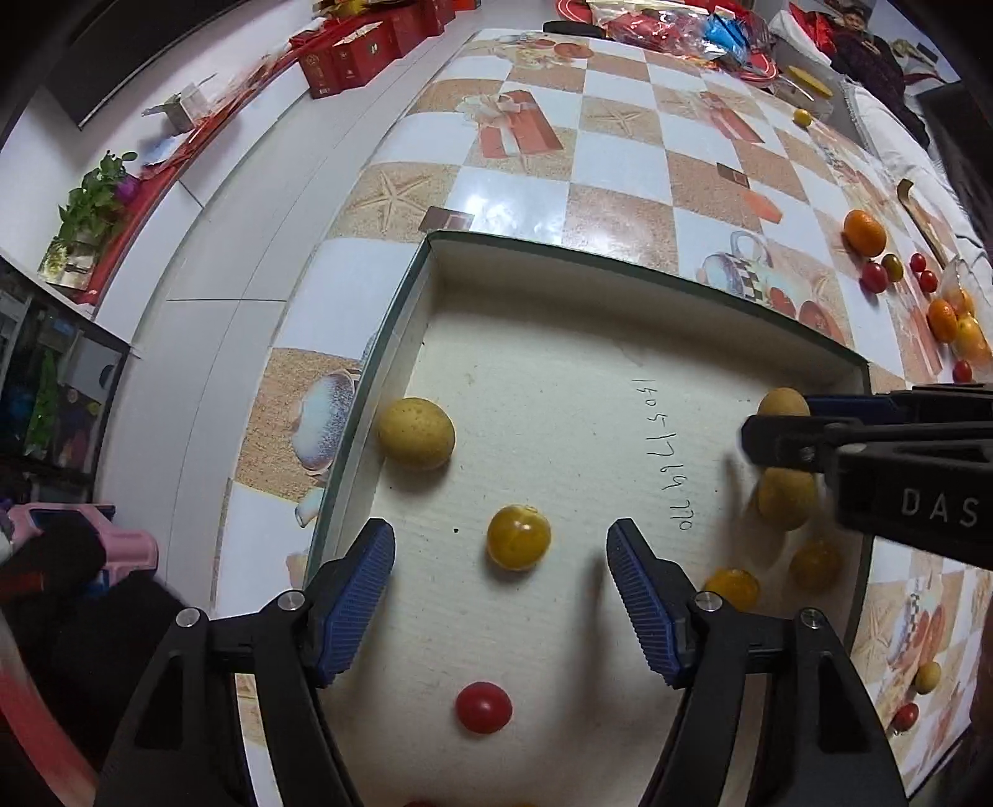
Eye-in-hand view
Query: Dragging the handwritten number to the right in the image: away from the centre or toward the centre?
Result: Away from the centre.
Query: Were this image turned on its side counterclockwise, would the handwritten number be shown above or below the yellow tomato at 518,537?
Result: Above.
